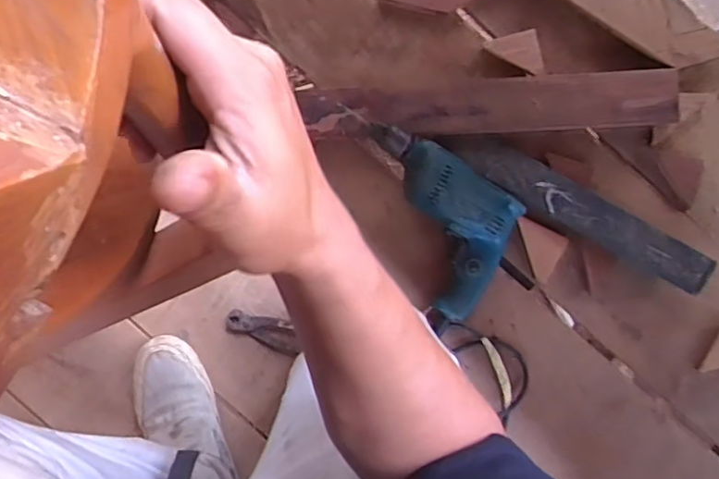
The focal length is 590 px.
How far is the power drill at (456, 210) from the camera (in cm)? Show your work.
Edges: (345, 107), (439, 328)
Physical span ≈ 30.3 cm
Span in the image = √((439 - 345)² + (328 - 107)²) = 240 px
Depth = focal length · physical span / span in the image = 590 · 30.3 / 240 = 74.5 cm
